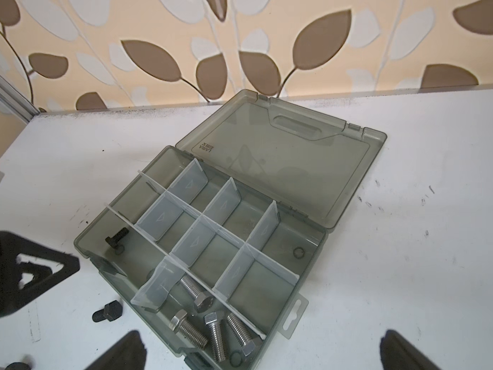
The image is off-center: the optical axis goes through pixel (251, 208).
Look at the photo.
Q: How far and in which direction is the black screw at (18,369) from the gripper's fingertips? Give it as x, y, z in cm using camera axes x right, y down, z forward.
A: (-30.8, 14.2, 20.7)
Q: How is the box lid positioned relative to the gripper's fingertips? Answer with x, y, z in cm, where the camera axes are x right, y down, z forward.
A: (6.8, -13.0, 30.8)
